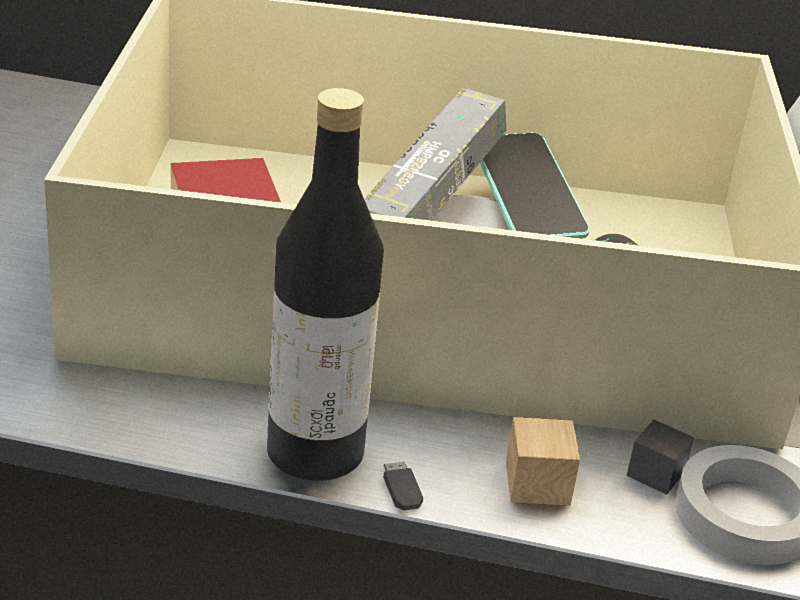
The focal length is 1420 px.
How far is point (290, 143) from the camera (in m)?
1.48
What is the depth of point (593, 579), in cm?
104.6
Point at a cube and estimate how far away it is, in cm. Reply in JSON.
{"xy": [659, 456], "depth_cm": 108.4}
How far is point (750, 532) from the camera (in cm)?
103.4
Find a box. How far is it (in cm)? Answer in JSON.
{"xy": [440, 158], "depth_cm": 129.8}
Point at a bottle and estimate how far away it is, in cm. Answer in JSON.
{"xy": [325, 308], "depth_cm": 98.6}
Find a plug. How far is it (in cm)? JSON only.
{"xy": [402, 486], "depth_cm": 106.6}
